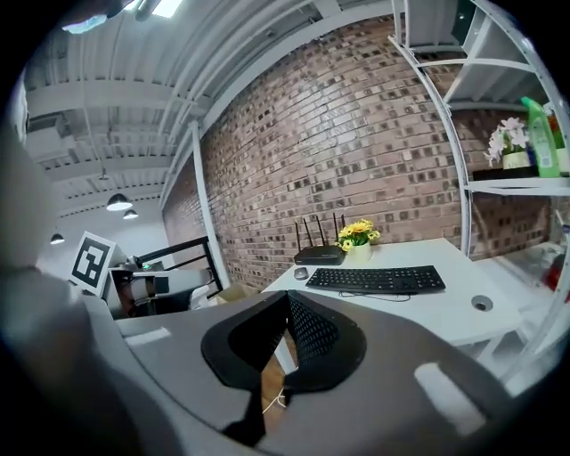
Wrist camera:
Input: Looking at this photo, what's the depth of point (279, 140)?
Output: 89.8 centimetres
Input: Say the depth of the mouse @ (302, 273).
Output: 56.0 centimetres
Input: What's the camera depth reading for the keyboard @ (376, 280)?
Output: 36.4 centimetres
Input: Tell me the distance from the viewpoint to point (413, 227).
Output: 55.8 centimetres
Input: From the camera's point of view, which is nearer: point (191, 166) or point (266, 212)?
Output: point (266, 212)
